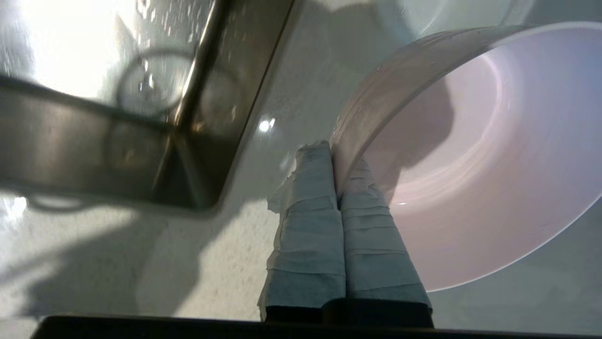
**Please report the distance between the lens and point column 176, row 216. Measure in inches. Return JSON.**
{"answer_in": 10.1}

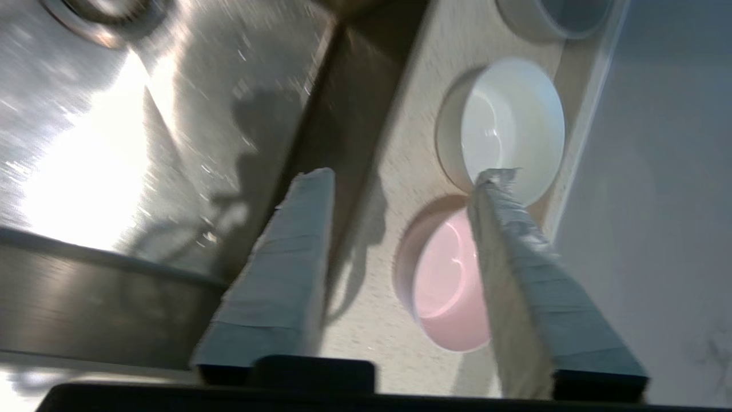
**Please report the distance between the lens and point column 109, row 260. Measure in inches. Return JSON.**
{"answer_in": 15.7}

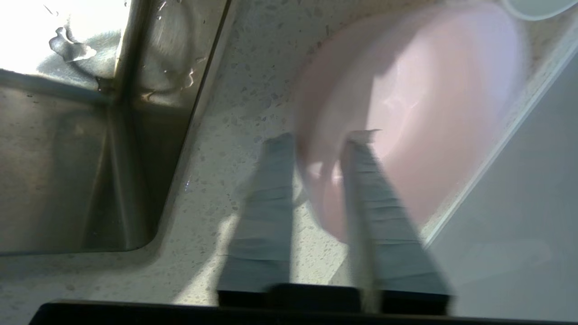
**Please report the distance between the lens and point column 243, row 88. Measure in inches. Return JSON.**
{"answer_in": 6.0}

